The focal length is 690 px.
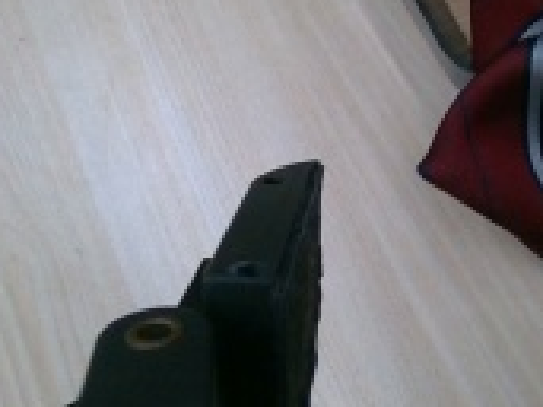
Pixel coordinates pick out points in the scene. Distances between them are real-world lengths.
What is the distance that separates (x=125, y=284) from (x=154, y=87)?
0.067 meters

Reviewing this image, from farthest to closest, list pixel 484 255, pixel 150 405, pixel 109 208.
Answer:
pixel 109 208
pixel 484 255
pixel 150 405

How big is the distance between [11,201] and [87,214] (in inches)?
1.15

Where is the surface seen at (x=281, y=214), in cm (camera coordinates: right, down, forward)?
(0.1, 0.1, 8.4)

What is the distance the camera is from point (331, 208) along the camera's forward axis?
0.221 meters

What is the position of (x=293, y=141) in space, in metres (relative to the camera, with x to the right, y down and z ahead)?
(0.008, -0.020, 0.228)

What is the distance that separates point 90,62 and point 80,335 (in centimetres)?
9.4

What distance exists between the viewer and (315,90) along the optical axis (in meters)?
0.228

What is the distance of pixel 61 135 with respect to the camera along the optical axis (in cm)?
25.2

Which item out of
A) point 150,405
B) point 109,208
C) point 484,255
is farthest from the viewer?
point 109,208

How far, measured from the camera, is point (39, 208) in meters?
0.250

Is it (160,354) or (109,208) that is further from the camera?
(109,208)

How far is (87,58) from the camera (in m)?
0.253

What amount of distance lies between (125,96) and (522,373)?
159mm

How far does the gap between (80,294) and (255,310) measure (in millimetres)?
182

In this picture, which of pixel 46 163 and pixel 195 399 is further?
pixel 46 163

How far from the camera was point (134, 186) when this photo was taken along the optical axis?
0.791ft

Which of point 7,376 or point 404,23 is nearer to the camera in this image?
point 404,23

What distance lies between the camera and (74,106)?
25.2 cm

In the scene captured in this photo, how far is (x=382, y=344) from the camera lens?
8.31 inches

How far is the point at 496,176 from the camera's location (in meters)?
0.183

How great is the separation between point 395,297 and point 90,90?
0.419 feet

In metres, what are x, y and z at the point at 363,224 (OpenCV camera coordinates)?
(0.030, 0.006, 0.218)
